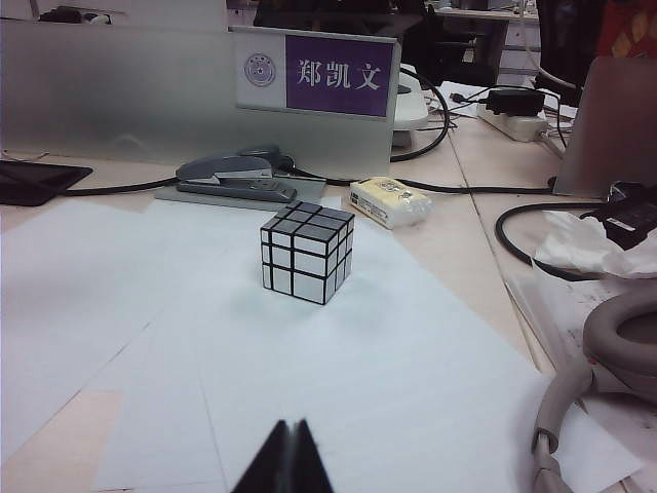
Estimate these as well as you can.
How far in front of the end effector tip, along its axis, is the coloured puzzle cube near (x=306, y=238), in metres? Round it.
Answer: Estimated 0.24 metres.
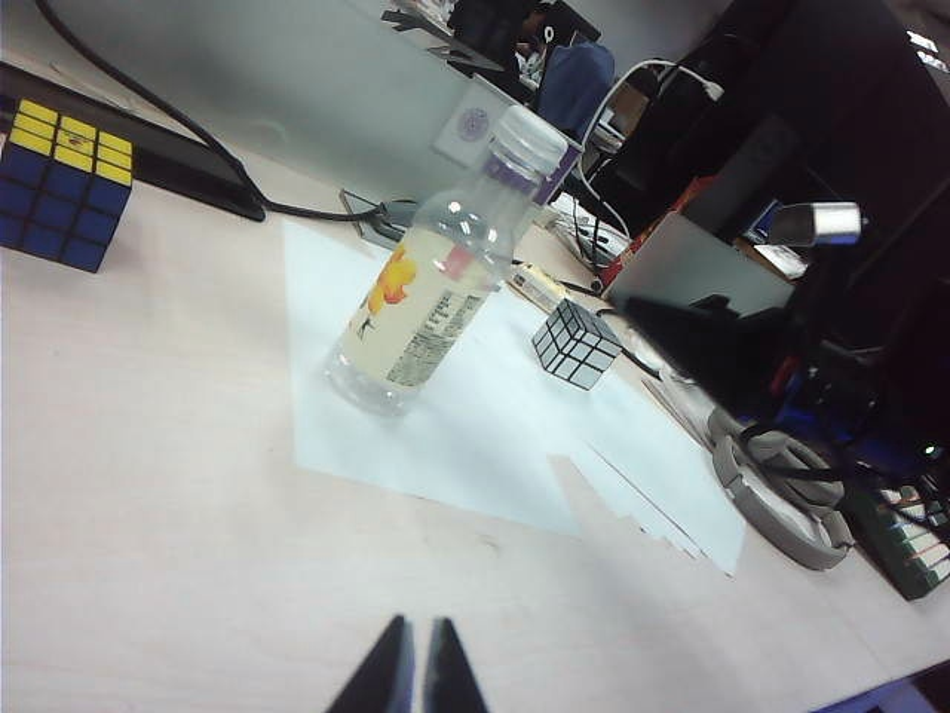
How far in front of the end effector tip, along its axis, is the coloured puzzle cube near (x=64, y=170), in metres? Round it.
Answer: Estimated 0.27 metres.
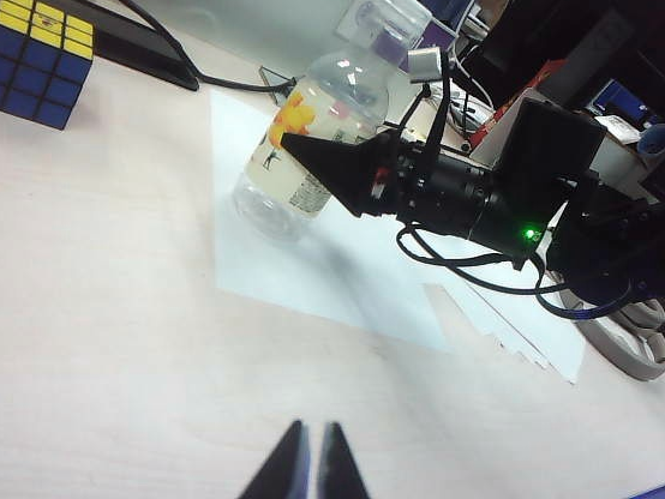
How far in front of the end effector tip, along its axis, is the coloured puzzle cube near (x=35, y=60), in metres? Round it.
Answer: Estimated 0.28 metres.
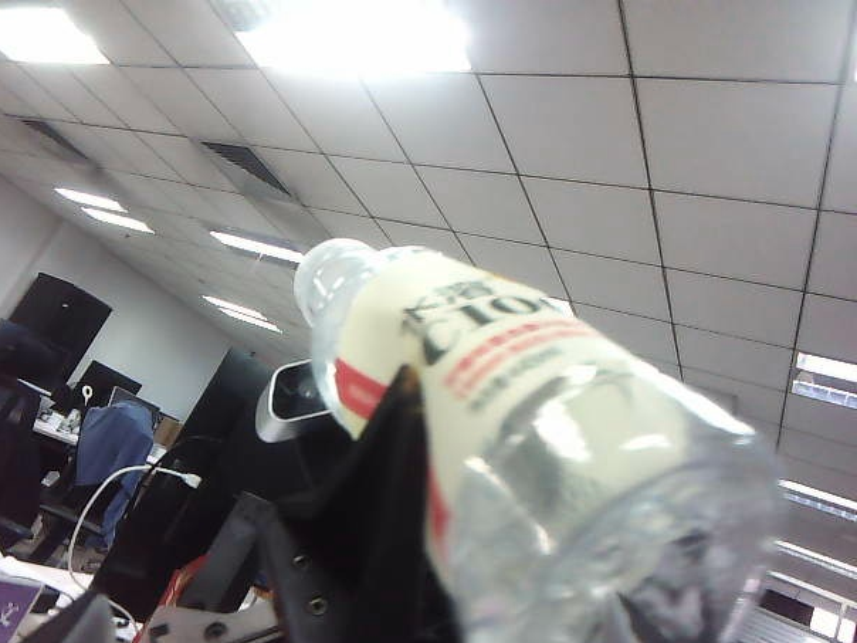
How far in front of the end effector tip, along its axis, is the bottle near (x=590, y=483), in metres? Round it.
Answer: Estimated 0.01 metres.
